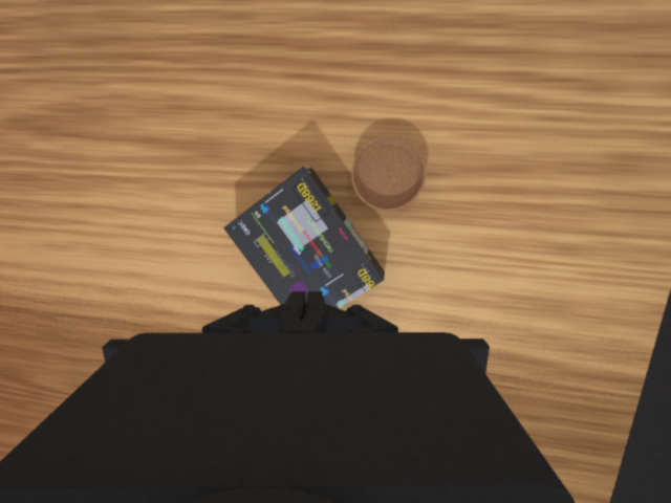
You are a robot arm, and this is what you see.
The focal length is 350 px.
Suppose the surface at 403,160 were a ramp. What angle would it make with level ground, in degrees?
0

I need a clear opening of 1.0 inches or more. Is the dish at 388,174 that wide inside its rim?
Yes

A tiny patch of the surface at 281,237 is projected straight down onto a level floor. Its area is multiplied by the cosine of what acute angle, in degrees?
0

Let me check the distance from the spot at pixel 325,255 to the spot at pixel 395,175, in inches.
3.5

